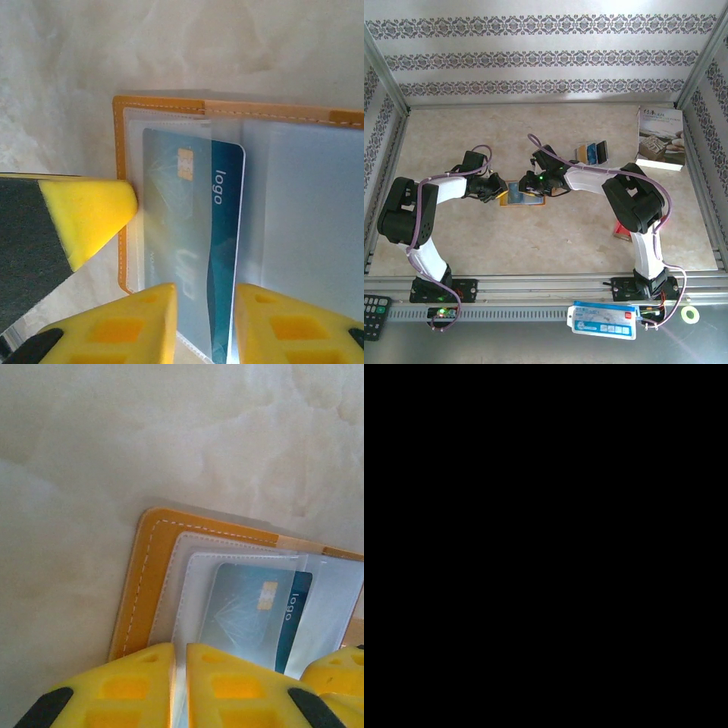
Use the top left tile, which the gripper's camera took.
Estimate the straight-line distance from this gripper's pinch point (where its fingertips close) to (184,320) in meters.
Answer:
0.046

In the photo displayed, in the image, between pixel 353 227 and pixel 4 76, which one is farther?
pixel 4 76

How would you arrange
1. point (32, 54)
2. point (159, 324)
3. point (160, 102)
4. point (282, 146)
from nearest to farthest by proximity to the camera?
point (159, 324) < point (282, 146) < point (160, 102) < point (32, 54)

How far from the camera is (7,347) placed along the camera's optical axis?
47.2 cm

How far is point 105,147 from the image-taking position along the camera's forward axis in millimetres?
163

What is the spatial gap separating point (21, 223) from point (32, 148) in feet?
0.491

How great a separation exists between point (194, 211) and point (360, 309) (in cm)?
6.2

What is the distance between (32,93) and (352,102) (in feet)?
0.686

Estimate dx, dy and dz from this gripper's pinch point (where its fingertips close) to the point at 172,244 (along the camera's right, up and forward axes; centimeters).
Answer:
(-1.2, 1.0, 3.5)

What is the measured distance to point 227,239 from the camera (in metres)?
0.103

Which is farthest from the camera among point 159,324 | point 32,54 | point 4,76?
point 4,76

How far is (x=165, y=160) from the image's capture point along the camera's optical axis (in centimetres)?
12.4

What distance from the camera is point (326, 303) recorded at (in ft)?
0.262

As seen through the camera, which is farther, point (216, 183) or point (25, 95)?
point (25, 95)

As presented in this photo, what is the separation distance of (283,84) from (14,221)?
98 mm

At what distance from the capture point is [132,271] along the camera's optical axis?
0.551 feet

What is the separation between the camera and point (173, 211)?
0.406ft

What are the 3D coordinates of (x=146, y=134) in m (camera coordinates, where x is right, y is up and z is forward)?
(-0.015, 0.021, 0.134)

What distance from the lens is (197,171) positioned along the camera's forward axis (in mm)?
110

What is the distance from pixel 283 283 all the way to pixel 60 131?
0.167 metres

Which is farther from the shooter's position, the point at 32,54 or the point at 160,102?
the point at 32,54

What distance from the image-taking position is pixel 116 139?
15.3 cm

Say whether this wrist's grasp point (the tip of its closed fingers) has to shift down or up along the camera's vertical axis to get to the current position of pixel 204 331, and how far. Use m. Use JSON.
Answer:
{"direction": "down", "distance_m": 0.025}

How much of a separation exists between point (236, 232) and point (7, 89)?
0.764 ft

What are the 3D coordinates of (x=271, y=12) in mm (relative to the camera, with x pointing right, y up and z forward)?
(26, 49, 83)

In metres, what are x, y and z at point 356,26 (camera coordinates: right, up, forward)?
(0.043, 0.038, 0.069)

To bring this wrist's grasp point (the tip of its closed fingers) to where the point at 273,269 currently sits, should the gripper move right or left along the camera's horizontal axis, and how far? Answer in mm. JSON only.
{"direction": "right", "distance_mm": 21}
